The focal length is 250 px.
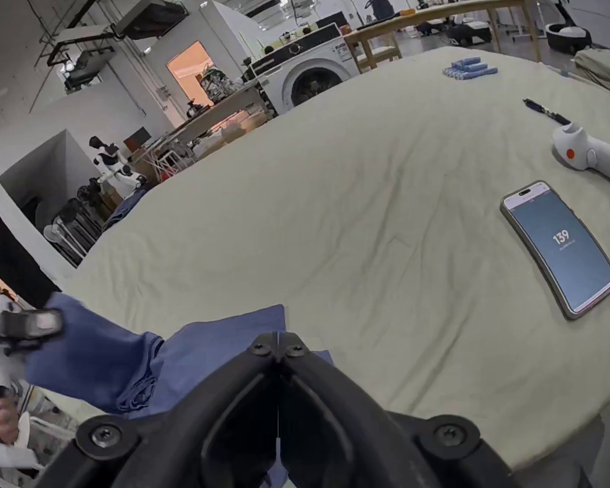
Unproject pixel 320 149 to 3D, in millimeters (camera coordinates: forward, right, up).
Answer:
(532, 39, 212)

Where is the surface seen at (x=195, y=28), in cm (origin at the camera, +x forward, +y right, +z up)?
(412.4, -254.7, 531.9)

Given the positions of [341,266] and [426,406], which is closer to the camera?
[426,406]

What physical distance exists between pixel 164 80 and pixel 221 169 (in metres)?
6.717

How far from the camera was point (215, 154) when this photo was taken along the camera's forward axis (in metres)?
1.039

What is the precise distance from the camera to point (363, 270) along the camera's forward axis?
0.272 metres

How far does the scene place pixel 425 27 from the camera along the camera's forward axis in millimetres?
3949

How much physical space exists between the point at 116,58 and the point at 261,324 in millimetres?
7388

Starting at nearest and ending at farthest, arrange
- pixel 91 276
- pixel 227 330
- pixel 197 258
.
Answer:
1. pixel 227 330
2. pixel 197 258
3. pixel 91 276

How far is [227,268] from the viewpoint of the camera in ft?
1.265

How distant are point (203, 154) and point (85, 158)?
4040 millimetres

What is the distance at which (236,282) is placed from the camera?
352 mm

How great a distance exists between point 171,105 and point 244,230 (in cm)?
688.6

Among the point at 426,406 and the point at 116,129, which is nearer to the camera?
the point at 426,406

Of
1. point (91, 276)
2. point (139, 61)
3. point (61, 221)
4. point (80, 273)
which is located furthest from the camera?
point (139, 61)

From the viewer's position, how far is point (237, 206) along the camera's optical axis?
1.715ft

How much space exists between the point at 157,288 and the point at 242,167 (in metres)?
0.424

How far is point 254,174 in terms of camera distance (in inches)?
24.00

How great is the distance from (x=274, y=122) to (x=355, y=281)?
89.3cm

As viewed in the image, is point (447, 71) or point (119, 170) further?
point (119, 170)

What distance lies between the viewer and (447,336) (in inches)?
7.18

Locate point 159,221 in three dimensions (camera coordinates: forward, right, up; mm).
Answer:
(721, -478, 68)

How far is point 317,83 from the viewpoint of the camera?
135.6cm
